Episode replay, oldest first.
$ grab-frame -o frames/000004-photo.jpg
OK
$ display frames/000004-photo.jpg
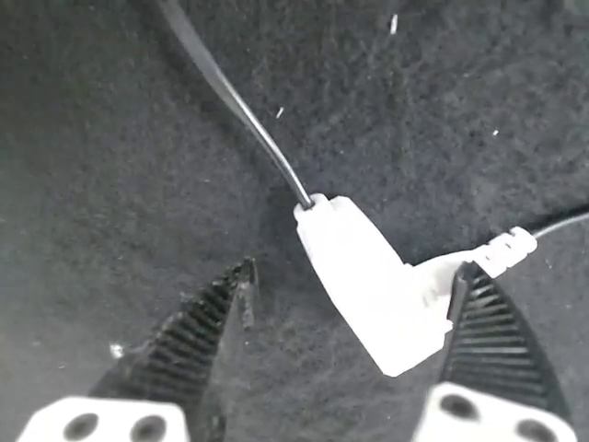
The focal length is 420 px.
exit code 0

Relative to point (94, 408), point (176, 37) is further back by 3 centimeters.
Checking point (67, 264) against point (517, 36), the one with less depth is point (517, 36).
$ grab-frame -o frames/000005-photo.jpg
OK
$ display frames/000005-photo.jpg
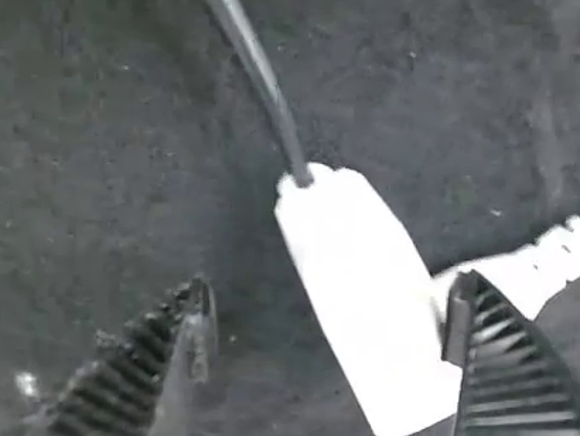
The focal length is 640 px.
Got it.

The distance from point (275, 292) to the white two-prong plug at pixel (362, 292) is 3 centimeters.
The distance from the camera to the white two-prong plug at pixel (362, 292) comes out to 13 centimeters.
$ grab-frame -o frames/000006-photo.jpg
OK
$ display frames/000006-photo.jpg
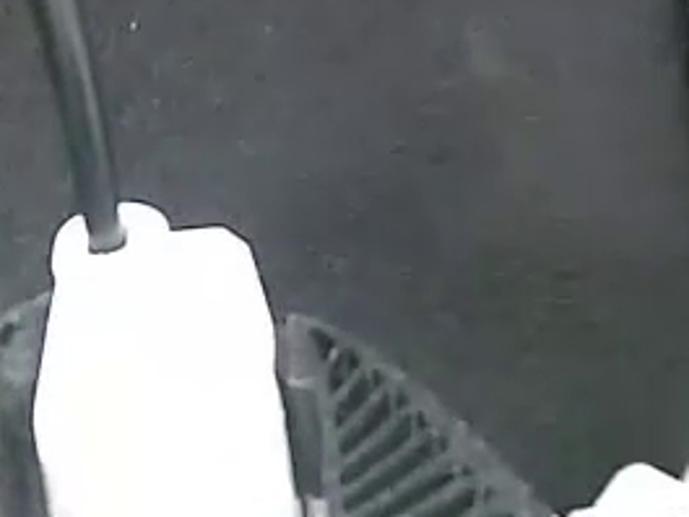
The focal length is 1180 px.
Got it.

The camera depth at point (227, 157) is 16 centimeters.
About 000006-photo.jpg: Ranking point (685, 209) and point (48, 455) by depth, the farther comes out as point (685, 209).
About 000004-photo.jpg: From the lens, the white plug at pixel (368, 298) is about 12 centimeters away.
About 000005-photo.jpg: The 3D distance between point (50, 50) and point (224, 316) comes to 7 centimeters.
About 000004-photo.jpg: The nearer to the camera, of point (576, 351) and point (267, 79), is point (267, 79).
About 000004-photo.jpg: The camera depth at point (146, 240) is 14 centimeters.
